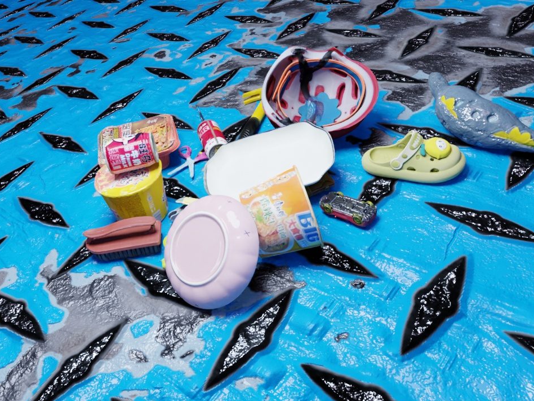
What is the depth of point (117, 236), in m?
0.95
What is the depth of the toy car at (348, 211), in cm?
94.7
